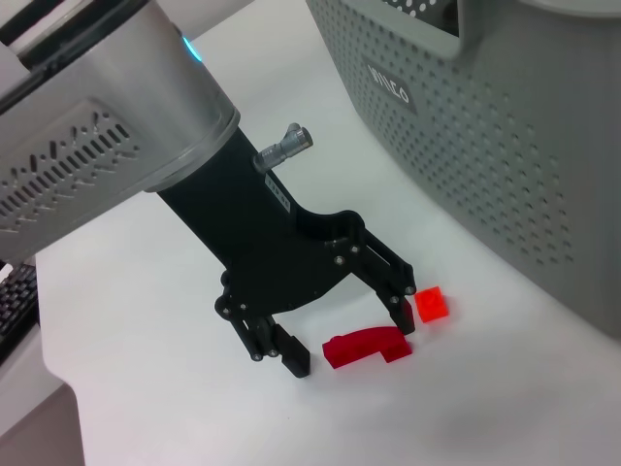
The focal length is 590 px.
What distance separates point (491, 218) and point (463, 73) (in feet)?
0.323

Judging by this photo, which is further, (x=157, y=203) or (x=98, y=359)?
(x=157, y=203)

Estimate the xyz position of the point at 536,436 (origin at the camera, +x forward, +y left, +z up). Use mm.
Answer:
(274, -102, -92)

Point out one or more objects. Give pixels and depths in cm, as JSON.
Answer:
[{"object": "curved red block", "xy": [367, 346], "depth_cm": 32.7}, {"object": "small orange cube", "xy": [432, 305], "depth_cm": 33.3}]

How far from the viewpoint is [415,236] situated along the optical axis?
0.380 m

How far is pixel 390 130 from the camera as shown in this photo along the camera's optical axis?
1.216 ft

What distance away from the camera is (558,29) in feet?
0.543

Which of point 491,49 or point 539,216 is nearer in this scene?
point 491,49

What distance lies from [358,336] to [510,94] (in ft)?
0.548

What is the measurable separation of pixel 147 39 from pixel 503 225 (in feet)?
0.638

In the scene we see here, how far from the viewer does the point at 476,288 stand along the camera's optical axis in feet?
1.105

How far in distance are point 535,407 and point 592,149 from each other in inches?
5.60

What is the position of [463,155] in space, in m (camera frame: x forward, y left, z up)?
(0.284, -0.071, 0.039)

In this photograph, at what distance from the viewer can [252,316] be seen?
0.289 m

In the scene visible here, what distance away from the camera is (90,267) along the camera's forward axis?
0.506 m

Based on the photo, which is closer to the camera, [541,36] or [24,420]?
[541,36]

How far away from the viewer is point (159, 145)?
0.639 ft

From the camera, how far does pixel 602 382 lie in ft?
0.911
